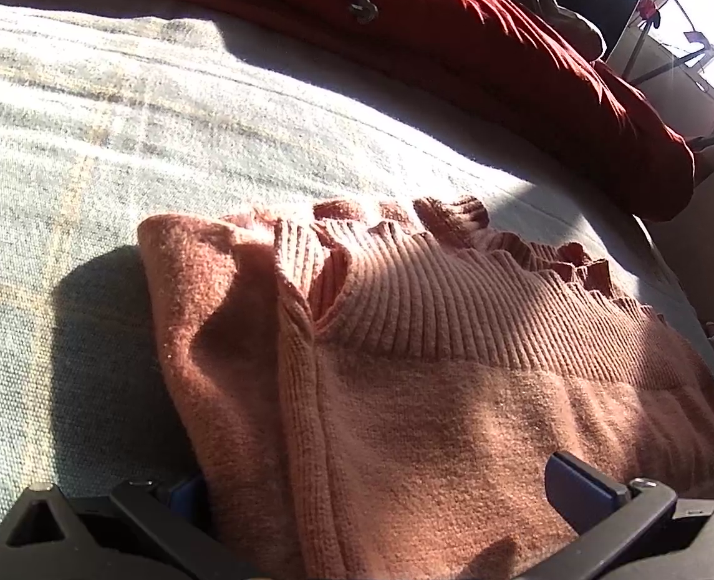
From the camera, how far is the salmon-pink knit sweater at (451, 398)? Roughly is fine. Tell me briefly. About 156 mm from the camera.
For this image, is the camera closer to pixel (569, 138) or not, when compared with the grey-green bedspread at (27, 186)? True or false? false
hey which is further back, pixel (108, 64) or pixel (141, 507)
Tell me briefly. Pixel (108, 64) is farther.
